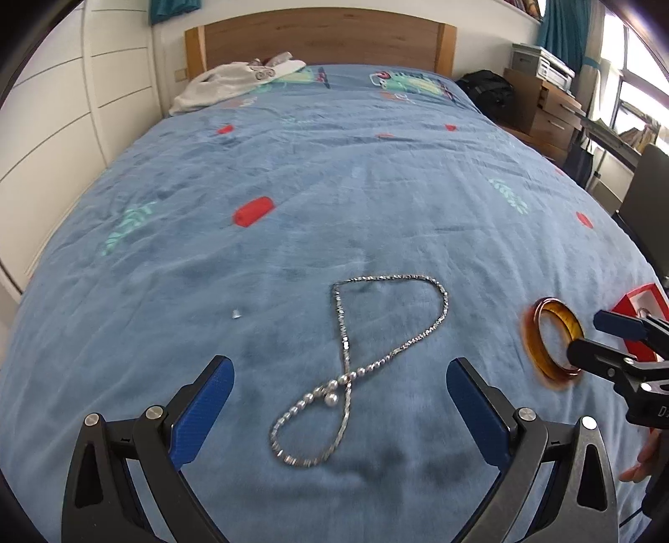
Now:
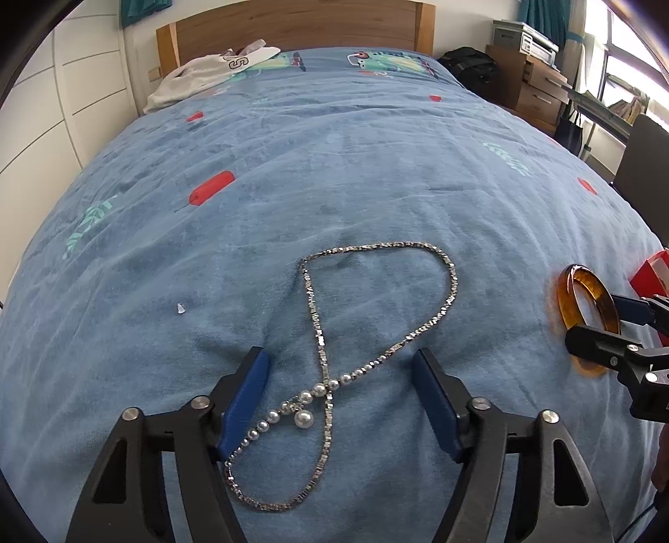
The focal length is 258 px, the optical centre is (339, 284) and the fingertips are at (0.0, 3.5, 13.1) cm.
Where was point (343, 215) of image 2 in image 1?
[365, 249]
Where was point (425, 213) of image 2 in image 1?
[429, 251]
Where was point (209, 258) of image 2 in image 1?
[259, 276]
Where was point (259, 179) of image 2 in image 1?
[296, 210]
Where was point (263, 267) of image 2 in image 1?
[303, 286]
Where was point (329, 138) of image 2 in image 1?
[354, 172]
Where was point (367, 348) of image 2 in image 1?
[377, 351]
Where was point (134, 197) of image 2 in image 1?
[177, 208]
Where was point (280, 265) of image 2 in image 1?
[317, 286]
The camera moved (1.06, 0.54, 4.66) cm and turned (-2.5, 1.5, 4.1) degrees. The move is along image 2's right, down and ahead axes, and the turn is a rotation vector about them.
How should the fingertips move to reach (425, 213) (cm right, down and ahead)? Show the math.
In image 1: (429, 251)
Lens distortion: too large to triangulate
Estimated depth ≈ 16.4 cm
Right of the camera ≈ 5.8 cm
Down from the camera ≈ -4.8 cm
From the fingertips = (right, down, depth) - fingertips = (5.8, -4.8, 16.4) - (0.0, 3.5, 13.1) = (5.8, -8.3, 3.3) cm
Would the fingertips close on that exact spot? no
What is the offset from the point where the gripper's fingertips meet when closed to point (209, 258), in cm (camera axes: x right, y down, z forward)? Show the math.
In image 1: (259, 276)
Lens distortion: too large to triangulate
Estimated depth ≈ 14.1 cm
Right of the camera ≈ -7.8 cm
Down from the camera ≈ -1.6 cm
From the fingertips = (right, down, depth) - fingertips = (-7.8, -1.6, 14.1) - (0.0, 3.5, 13.1) = (-7.8, -5.1, 1.0) cm
Would the fingertips close on that exact spot? no
